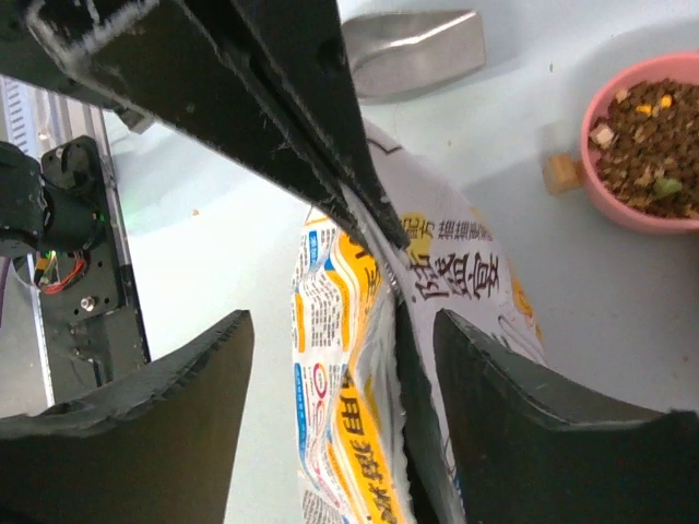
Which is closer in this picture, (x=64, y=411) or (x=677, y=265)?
(x=64, y=411)

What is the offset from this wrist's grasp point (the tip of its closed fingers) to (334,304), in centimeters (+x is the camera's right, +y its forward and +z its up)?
(-0.5, 7.0, -0.2)

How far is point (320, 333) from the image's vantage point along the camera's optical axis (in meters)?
0.23

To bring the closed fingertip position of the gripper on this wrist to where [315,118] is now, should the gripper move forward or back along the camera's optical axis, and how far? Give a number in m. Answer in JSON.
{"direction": "back", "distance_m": 0.034}

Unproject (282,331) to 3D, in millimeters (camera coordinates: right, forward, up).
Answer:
(-63, 438, -65)

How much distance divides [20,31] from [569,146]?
40.2 centimetres

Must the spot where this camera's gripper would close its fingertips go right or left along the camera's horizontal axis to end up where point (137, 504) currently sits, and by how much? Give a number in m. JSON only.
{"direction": "left", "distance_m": 0.029}

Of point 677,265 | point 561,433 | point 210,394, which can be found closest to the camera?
point 561,433

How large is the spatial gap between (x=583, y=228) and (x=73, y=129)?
54.0 centimetres

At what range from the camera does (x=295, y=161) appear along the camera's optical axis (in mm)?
123

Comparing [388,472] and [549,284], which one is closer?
[388,472]

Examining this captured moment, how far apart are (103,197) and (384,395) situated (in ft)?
1.50

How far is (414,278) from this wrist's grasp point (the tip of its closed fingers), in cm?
3.5

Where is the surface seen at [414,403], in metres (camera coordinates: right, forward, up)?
(0.021, 0.152, -0.046)

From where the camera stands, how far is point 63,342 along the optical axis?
1.627 ft

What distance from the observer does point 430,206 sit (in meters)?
0.20

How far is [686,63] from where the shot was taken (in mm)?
335

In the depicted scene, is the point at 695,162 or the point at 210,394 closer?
the point at 210,394

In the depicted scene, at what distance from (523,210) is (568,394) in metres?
0.34

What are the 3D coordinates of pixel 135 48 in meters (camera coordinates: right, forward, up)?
(-0.036, 0.078, 0.036)

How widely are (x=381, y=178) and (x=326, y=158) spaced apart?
0.07 meters

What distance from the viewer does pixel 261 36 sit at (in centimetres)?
9.3

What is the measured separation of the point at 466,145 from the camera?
41.6 cm

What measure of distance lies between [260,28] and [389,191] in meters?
0.11

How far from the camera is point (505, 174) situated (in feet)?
1.33

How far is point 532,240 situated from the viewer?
0.39 metres

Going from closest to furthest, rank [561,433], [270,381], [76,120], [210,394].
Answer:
[561,433], [210,394], [270,381], [76,120]
